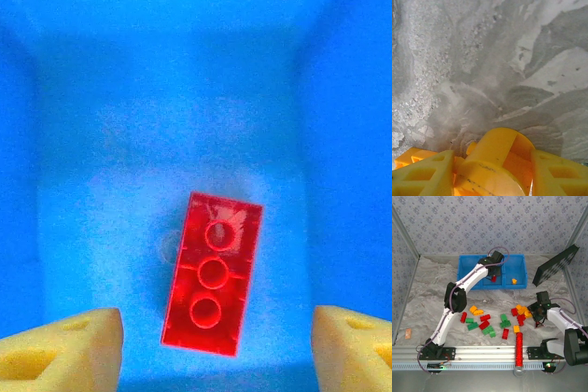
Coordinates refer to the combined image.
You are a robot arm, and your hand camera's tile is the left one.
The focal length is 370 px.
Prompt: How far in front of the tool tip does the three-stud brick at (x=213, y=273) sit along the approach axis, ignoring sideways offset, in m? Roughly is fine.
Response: Roughly 0.05 m ahead of the tips.

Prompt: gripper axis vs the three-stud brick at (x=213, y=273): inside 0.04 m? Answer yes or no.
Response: yes

